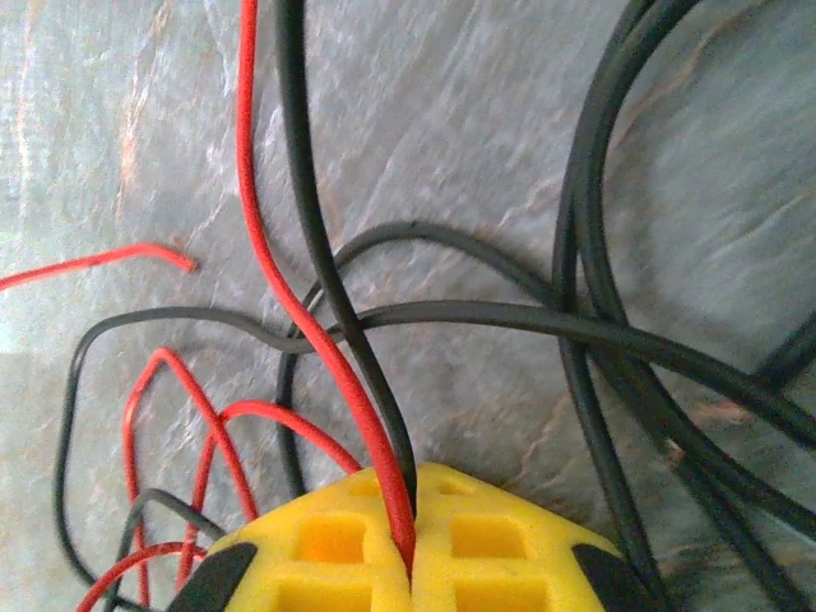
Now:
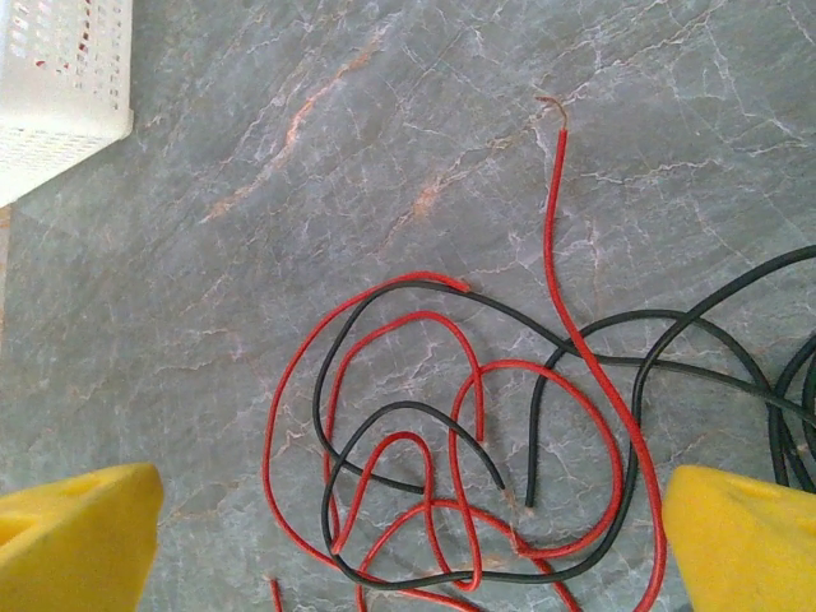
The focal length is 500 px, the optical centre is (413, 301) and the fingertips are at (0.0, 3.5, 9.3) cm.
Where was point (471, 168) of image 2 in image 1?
[148, 80]
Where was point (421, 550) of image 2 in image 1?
out of view
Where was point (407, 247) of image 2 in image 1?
[133, 236]
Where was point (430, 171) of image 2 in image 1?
[119, 112]
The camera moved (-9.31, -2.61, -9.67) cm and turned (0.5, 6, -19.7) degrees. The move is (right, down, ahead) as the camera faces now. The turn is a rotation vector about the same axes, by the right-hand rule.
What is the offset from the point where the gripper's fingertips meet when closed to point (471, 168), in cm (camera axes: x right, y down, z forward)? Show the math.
Same point in image 1: (148, 80)
Lens distortion: small
With the camera's turn undone = (148, 80) rotated by (-0.5, -6, 19.7) degrees = (176, -16)
Disparity in x = 176 - 471 = -295 px
Pixels from centre = 176 - 413 = -237 px
Depth = (focal length * move right - pixels from centre * move ahead) / disparity = (500 * (-9.31) - (-237) * (-9.67)) / (-295) = (-4655 - 2291.79) / (-295) = -6946.79 / (-295) = 23.5 cm
Right of the camera = (x - centre x) * depth / focal length = (471 - 413) * 23.5 / 500 = 2.7 cm
Down from the camera = (y - centre y) * depth / focal length = (168 - 301) * 23.5 / 500 = -6.3 cm
From the fingertips = (right, down, depth) - fingertips = (2.7, -6.3, 23.5) - (0.0, 3.5, 9.3) = (2.7, -9.8, 14.2) cm
Would closing now pinch that exact spot? no
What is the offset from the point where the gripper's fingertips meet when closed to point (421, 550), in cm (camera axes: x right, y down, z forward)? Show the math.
Same point in image 1: out of view, so can't triangulate
Estimated depth ~ 23.0 cm
Right of the camera = (x - centre x) * depth / focal length = (421 - 413) * 23.0 / 500 = 0.4 cm
Down from the camera = (y - centre y) * depth / focal length = (550 - 301) * 23.0 / 500 = 11.5 cm
From the fingertips = (right, down, depth) - fingertips = (0.4, 11.5, 23.0) - (0.0, 3.5, 9.3) = (0.4, 8.0, 13.7) cm
Would closing now pinch that exact spot? no
